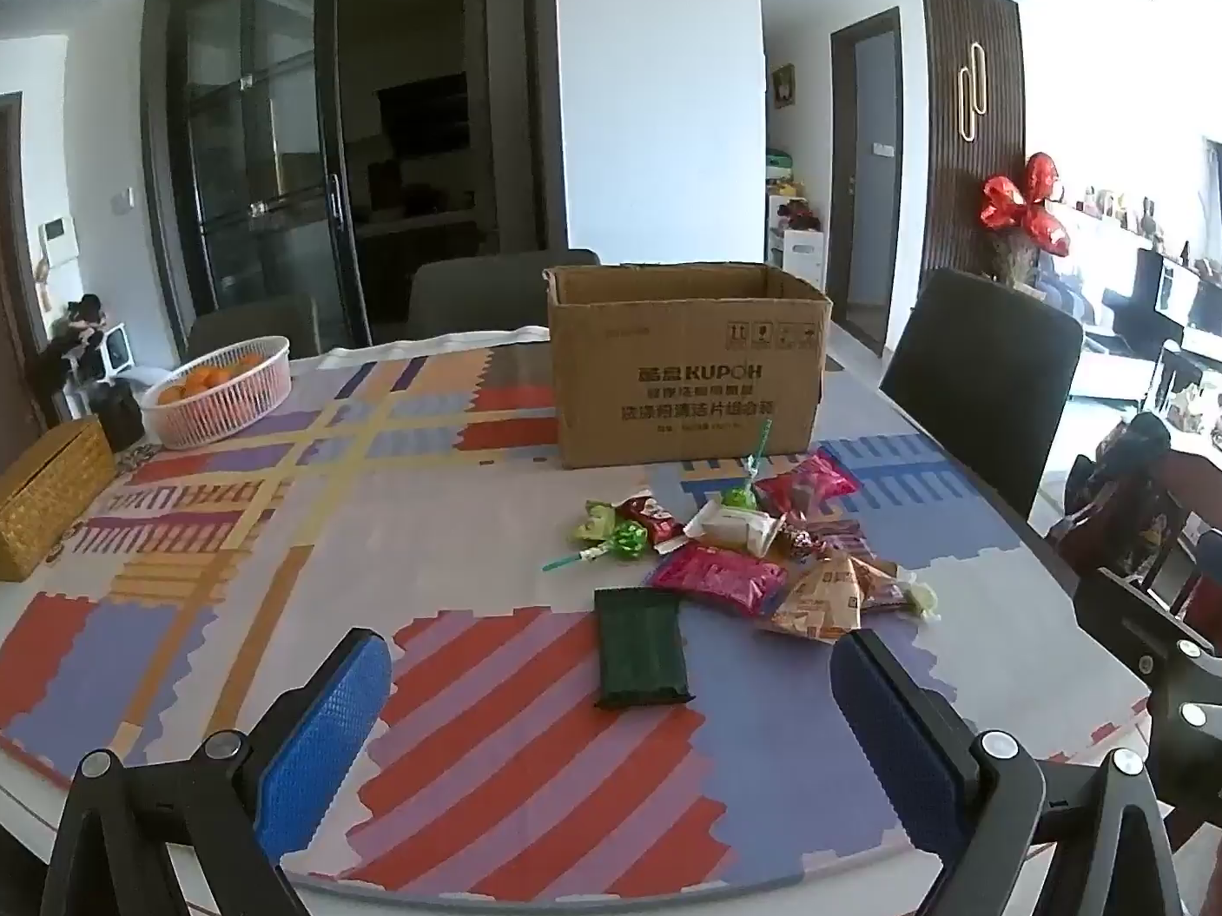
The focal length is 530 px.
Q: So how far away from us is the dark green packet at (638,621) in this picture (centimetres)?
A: 31.5 centimetres
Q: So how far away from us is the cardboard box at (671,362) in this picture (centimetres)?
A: 41.8 centimetres
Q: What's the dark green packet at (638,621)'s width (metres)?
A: 0.048 metres
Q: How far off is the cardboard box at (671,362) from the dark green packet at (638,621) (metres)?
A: 0.210 metres
